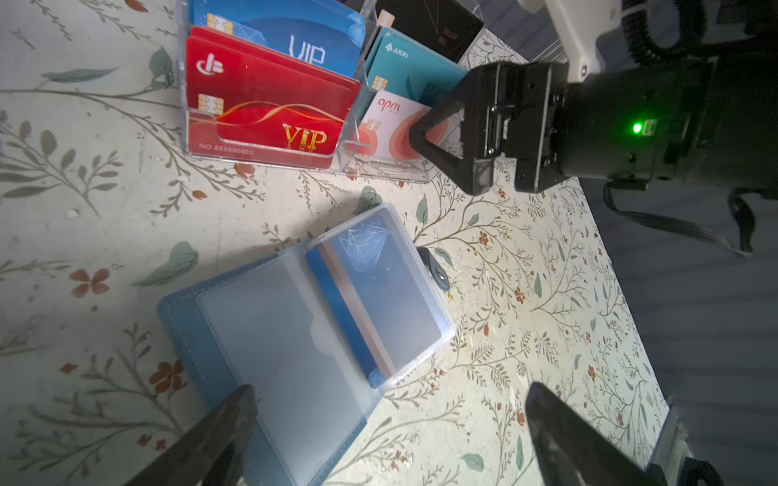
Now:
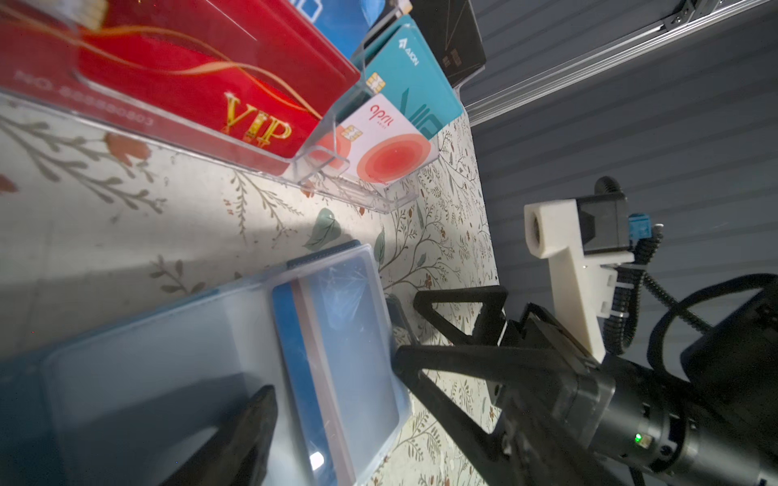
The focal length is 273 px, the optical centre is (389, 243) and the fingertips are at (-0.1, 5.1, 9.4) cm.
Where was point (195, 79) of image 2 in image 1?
[266, 122]
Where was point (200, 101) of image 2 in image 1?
[271, 134]
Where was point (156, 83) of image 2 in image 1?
[249, 130]
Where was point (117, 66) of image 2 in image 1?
[232, 128]
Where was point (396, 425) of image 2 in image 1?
[439, 339]
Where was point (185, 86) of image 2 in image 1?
[262, 127]
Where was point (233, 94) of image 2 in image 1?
[287, 123]
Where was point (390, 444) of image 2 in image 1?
[439, 357]
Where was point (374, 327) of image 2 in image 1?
[402, 266]
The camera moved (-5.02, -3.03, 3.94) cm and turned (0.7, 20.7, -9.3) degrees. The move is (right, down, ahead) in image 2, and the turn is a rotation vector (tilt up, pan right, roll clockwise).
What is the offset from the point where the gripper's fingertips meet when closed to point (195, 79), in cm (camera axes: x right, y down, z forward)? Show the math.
Match in image 1: (266, 122)
Lens distortion: small
Without the rotation = (266, 122) rotated by (-0.7, -20.7, 9.3) degrees = (149, 62)
Shift in x = 149 - 195 = -46 px
Pixels from centre = 149 - 389 = -240 px
Depth = (focal length * move right - pixels from centre * move ahead) / shift = (273 * (-5.02) - (-240) * 3.94) / (-46) = (-1370.46 - (-945.6)) / (-46) = -424.86 / (-46) = 9.2 cm
Right of the camera ~ -6.6 cm
Down from the camera ~ -5.2 cm
Offset = (right, down, depth) - fingertips = (-6.6, -5.2, 9.2) - (-0.1, 5.1, 9.4) = (-6.5, -10.3, -0.2) cm
Would the fingertips close on that exact spot? no
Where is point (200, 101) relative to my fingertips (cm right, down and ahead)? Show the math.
Match in image 1: (271, 134)
Lens distortion: small
Without the rotation = (271, 134) rotated by (-0.7, -20.7, 9.3) degrees = (154, 79)
Shift in x = 154 - 200 = -46 px
Pixels from centre = 154 - 389 = -235 px
Depth = (focal length * move right - pixels from centre * move ahead) / shift = (273 * (-5.02) - (-235) * 3.94) / (-46) = (-1370.46 - (-925.9)) / (-46) = -444.56 / (-46) = 9.7 cm
Right of the camera ~ -6.7 cm
Down from the camera ~ -4.7 cm
Offset = (right, down, depth) - fingertips = (-6.7, -4.7, 9.7) - (-0.1, 5.1, 9.4) = (-6.6, -9.8, 0.3) cm
Would the fingertips close on that exact spot? no
